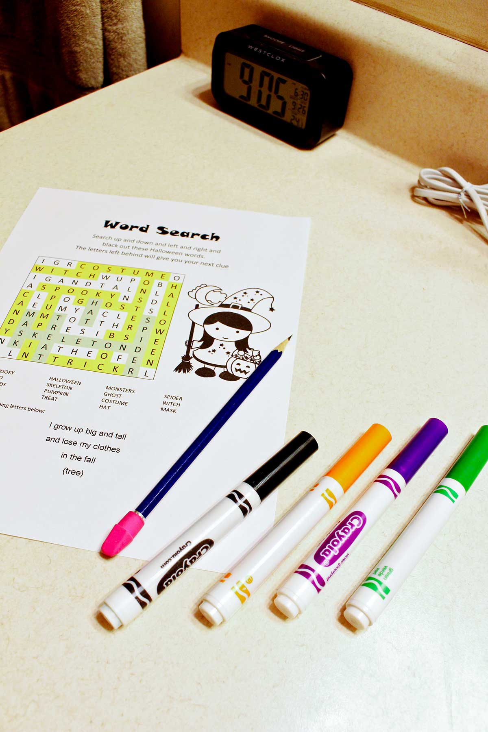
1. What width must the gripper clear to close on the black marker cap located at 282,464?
roughly 0.5 inches
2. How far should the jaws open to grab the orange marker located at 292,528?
roughly 0.5 inches
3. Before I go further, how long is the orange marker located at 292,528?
roughly 4.8 inches
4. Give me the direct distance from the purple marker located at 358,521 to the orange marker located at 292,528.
roughly 1.3 inches
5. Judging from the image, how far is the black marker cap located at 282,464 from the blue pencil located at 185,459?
roughly 1.9 inches
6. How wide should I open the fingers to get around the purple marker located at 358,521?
roughly 0.5 inches
